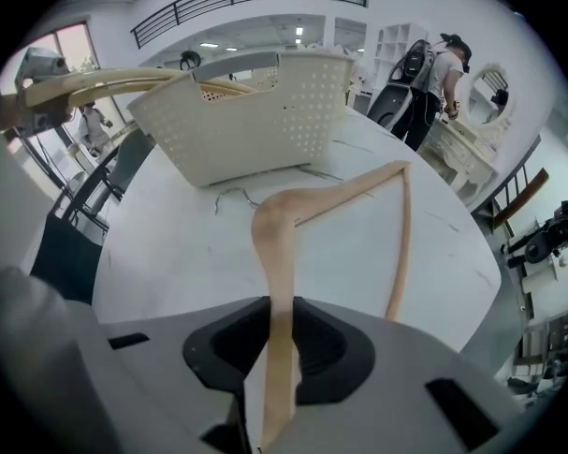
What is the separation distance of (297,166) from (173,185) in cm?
22.4

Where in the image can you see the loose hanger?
(273,230)

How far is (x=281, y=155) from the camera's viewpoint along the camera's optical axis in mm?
178

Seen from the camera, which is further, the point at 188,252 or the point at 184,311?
the point at 188,252

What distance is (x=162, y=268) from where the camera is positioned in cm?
13.7

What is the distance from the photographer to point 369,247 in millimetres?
137

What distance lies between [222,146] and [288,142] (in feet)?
0.265

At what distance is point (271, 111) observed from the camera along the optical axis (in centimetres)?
12.2

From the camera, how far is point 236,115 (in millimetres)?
117

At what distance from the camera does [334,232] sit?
0.487 ft

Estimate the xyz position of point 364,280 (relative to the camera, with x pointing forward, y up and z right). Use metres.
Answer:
(0.121, -0.052, 0.078)

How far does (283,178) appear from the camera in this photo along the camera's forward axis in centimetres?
19.7

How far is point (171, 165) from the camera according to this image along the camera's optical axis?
259 millimetres

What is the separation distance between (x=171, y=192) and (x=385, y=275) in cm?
33.2

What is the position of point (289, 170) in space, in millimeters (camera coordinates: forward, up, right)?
(204, 84, 8)

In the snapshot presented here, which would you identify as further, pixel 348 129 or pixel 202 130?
pixel 348 129

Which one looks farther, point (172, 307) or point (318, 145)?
point (318, 145)

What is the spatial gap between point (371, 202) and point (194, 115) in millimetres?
226
